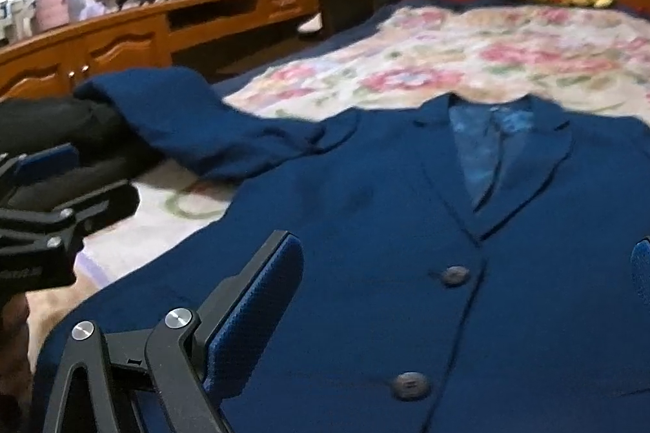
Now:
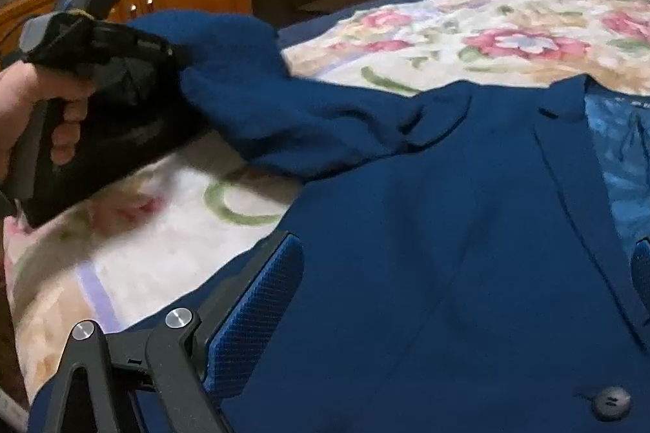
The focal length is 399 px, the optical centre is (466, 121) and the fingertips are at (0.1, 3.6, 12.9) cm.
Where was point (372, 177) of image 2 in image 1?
[287, 172]
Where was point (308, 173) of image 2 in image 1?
[244, 175]
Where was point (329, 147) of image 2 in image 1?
[257, 156]
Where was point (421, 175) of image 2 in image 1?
[322, 169]
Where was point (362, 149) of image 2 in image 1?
[280, 154]
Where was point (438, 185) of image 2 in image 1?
[336, 173]
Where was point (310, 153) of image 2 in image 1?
[244, 161]
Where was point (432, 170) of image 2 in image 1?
[330, 166]
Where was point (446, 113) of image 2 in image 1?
[341, 130]
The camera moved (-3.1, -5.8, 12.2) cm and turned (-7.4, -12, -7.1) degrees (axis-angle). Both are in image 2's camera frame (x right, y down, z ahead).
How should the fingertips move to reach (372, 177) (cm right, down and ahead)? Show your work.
Same point in image 1: (287, 172)
Lens distortion: significant, but it mostly cancels in the depth
Corrected for the turn = (287, 172) rotated by (7.4, 12, 7.1) degrees = (379, 103)
Parallax in y = 103 - 177 = -74 px
Pixels from centre = 103 - 121 = -18 px
Depth = (focal length * move down - pixels from centre * move ahead) / parallax = (399 * (-5.8) - (-18) * 12.2) / (-74) = (-2314.2 - (-219.6)) / (-74) = -2094.6 / (-74) = 28.3 cm
Right of the camera ~ -6.8 cm
Down from the camera ~ 4.1 cm
From the fingertips = (right, down, depth) - fingertips = (-6.8, 4.1, 28.3) - (0.1, 3.6, 12.9) = (-6.9, 0.5, 15.4) cm
Between the fingers? no
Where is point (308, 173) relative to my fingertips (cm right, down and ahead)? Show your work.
Same point in image 1: (244, 175)
Lens distortion: significant, but it mostly cancels in the depth
Corrected for the turn = (244, 175) rotated by (7.4, 12, 7.1) degrees = (343, 100)
Parallax in y = 100 - 173 = -73 px
Pixels from centre = 100 - 121 = -21 px
Depth = (focal length * move down - pixels from centre * move ahead) / parallax = (399 * (-5.8) - (-21) * 12.2) / (-73) = (-2314.2 - (-256.2)) / (-73) = -2058 / (-73) = 28.2 cm
Right of the camera ~ -11.8 cm
Down from the camera ~ 3.9 cm
From the fingertips = (right, down, depth) - fingertips = (-11.8, 3.9, 28.2) - (0.1, 3.6, 12.9) = (-11.9, 0.3, 15.3) cm
Between the fingers? no
